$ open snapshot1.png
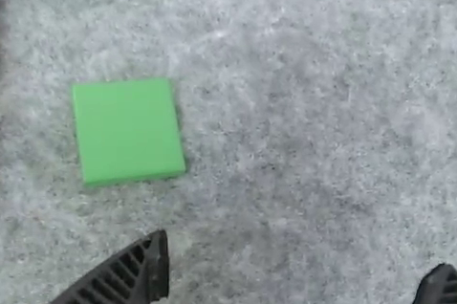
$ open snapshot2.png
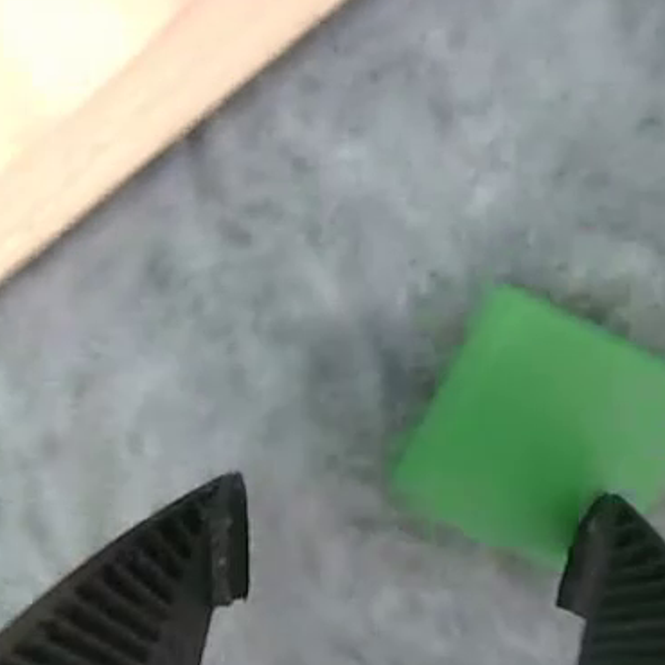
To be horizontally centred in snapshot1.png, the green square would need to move right.
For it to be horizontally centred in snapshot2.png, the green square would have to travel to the left.
